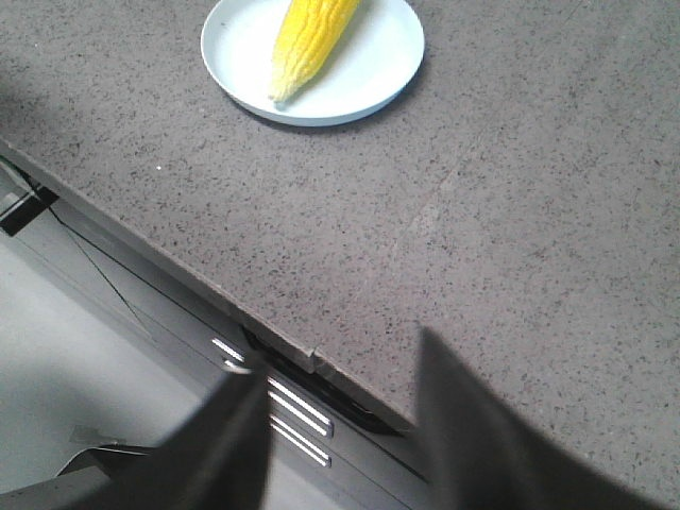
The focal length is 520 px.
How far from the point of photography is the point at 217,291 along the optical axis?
0.340 m

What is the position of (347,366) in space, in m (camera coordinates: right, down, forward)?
(0.007, 0.074, 0.314)

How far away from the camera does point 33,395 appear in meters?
1.140

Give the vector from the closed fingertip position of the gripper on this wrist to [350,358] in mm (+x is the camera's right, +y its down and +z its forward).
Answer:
(5, 38, 200)

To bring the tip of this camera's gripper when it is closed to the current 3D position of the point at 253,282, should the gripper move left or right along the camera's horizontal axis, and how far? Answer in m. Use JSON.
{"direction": "left", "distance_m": 0.057}

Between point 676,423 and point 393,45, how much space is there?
34.5 cm

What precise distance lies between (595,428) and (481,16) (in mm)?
364

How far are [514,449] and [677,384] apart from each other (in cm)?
30.4

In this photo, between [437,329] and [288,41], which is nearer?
[437,329]

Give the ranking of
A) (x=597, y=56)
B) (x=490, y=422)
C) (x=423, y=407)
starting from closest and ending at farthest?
1. (x=490, y=422)
2. (x=423, y=407)
3. (x=597, y=56)

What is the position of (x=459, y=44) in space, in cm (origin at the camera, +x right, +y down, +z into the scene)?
(10.8, -17.5, 46.5)

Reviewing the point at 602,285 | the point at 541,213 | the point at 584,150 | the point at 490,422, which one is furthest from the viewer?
the point at 584,150

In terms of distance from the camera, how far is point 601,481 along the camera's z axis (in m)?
0.066

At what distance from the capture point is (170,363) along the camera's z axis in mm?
1165

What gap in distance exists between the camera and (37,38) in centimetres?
45.6

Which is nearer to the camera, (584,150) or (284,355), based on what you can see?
(284,355)

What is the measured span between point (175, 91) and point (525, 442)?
41.4 cm

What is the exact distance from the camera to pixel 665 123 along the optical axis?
0.421 metres

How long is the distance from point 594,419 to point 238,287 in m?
0.226

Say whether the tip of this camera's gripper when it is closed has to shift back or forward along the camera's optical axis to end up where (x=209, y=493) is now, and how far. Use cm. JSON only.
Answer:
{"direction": "back", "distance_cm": 5.0}

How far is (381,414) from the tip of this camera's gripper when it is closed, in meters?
0.211

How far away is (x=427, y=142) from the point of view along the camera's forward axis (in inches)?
15.96

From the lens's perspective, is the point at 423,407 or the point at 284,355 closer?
the point at 423,407

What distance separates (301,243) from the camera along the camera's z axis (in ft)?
1.172

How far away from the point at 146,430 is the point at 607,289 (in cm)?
102.2

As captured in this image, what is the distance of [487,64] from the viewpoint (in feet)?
1.484

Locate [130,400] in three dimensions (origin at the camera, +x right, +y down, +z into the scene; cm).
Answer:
(-44.4, 33.9, 113.5)
